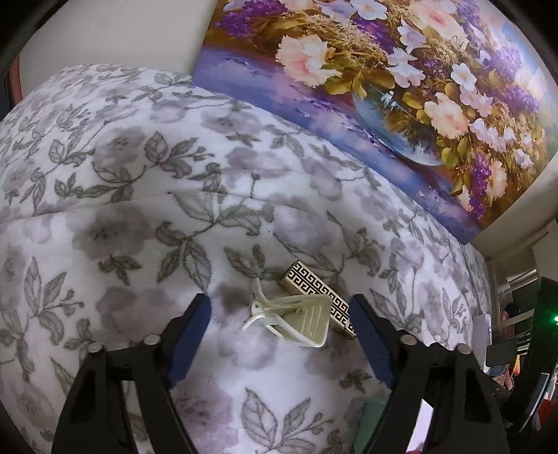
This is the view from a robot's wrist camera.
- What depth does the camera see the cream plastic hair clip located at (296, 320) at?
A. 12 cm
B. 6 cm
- A. 12 cm
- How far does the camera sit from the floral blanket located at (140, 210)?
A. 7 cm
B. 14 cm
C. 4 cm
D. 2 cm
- B. 14 cm
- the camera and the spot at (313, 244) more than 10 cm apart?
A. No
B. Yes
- B. Yes
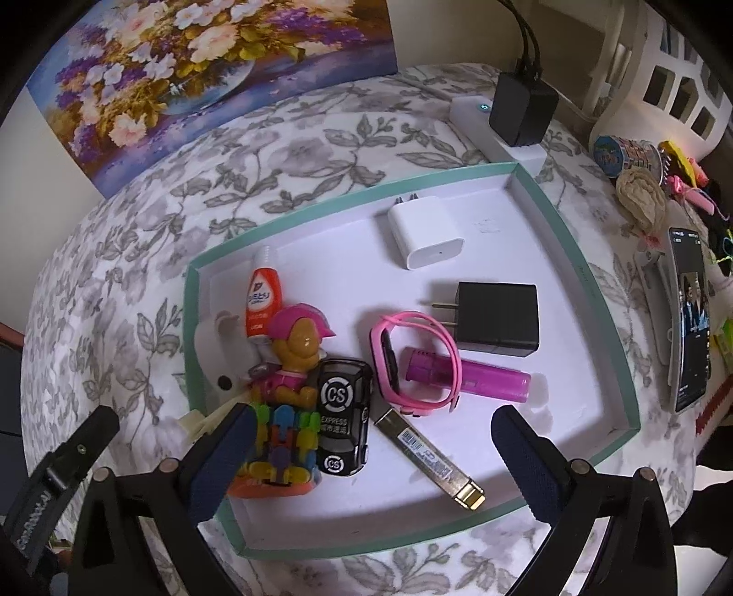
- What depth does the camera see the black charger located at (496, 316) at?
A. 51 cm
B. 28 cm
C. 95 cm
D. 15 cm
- D. 15 cm
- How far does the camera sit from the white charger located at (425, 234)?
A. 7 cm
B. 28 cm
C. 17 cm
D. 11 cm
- C. 17 cm
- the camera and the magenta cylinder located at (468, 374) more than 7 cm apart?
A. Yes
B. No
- A. Yes
